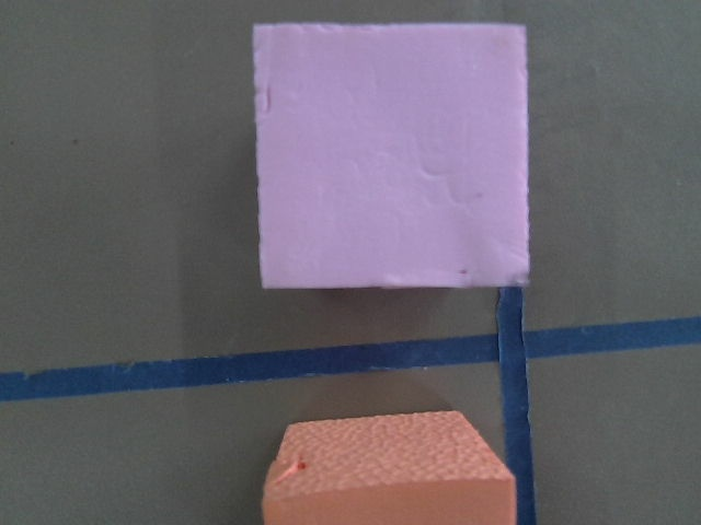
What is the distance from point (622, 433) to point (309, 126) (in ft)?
0.51

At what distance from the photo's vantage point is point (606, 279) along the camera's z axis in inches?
7.08

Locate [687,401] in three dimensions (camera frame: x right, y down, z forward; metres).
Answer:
(0.122, 0.050, 0.183)

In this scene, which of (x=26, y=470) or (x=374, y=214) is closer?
(x=374, y=214)

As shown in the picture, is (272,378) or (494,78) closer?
(494,78)

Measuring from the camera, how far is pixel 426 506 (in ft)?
0.40

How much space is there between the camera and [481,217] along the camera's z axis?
0.386 ft

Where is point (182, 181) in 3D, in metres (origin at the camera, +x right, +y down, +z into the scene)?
(-0.057, -0.028, 0.173)

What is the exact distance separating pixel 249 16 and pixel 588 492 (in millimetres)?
205

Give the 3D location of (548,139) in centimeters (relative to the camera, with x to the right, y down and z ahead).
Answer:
(6.9, -4.4, 17.7)

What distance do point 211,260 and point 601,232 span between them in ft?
0.45

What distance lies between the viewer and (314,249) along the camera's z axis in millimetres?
116

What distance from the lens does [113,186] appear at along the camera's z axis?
17.2 centimetres

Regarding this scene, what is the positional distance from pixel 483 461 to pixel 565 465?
68 millimetres

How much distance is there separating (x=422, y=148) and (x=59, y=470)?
0.535ft

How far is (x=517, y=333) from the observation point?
0.18 m

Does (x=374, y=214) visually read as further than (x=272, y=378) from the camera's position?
No

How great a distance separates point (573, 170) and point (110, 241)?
0.530 feet

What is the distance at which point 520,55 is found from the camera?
116 mm

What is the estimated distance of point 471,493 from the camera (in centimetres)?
12.2

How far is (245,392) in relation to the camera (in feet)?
0.58
